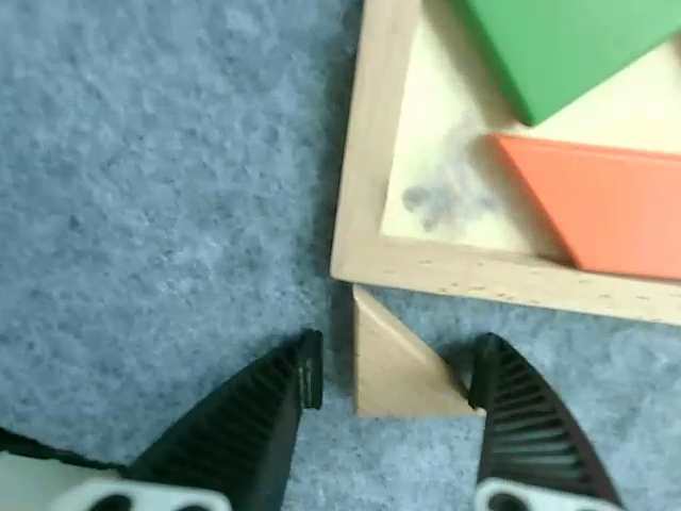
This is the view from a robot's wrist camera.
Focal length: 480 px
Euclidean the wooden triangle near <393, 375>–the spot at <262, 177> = 5.5 cm
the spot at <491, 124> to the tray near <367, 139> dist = 2.6 cm
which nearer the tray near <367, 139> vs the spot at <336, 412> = The tray near <367, 139>
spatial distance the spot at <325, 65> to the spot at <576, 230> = 6.1 cm
